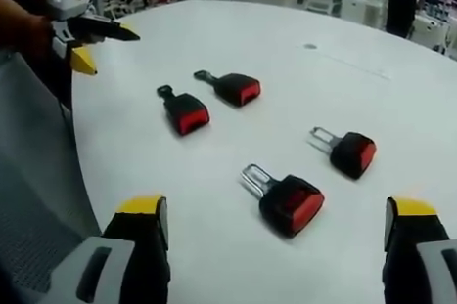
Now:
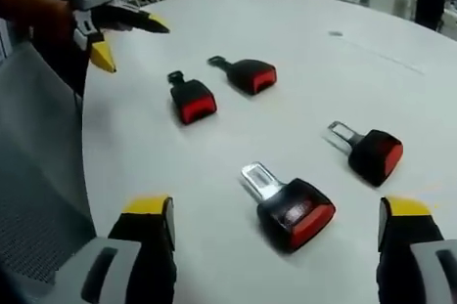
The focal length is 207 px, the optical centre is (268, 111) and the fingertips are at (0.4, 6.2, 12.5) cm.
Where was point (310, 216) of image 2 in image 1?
[305, 205]
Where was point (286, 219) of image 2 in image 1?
[287, 209]
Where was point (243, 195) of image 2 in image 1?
[243, 193]
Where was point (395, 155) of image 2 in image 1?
[370, 152]
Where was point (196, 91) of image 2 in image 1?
[189, 104]
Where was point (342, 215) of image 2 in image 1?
[329, 203]
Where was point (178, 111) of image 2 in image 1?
[175, 124]
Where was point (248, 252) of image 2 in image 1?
[254, 241]
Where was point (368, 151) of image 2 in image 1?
[346, 150]
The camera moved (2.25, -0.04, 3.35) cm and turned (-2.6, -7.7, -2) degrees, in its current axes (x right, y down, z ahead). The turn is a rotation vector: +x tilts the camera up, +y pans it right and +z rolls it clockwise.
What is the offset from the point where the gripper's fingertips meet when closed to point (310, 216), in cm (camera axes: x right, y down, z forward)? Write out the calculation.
Match in image 1: (305, 205)
Lens distortion: noticeable, but triangulation still works here
Corrected for the turn = (305, 205) rotated by (2.6, 7.7, 2) degrees = (330, 198)
Disparity in x = 330 − 310 = 20 px
Pixels from centre = 330 − 268 = 62 px
Depth = (focal length × move right − pixels from centre × move ahead) / disparity = (207 × 2.25 − 62 × 3.35) / 20 = (465.75 − 207.7) / 20 = 258.05 / 20 = 12.9 cm
Right of the camera ≈ 3.0 cm
Down from the camera ≈ 7.3 cm
From the fingertips = (right, down, depth) − fingertips = (3.0, 7.3, 12.9) − (0.4, 6.2, 12.5) = (2.6, 1.1, 0.4) cm
Between the fingers? maybe
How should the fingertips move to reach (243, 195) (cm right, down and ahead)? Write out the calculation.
Match in image 1: (243, 193)
Lens distortion: small
Corrected for the turn = (243, 193) rotated by (2.6, 7.7, 2) degrees = (269, 181)
Disparity in x = 269 − 243 = 26 px
Pixels from centre = 269 − 268 = 1 px
Depth = (focal length × move right − pixels from centre × move ahead) / disparity = (207 × 2.25 − 1 × 3.35) / 26 = (465.75 − 3.35) / 26 = 462.4 / 26 = 17.8 cm
Right of the camera ≈ -2.3 cm
Down from the camera ≈ 7.6 cm
From the fingertips = (right, down, depth) − fingertips = (-2.3, 7.6, 17.8) − (0.4, 6.2, 12.5) = (-2.7, 1.4, 5.3) cm
Between the fingers? no
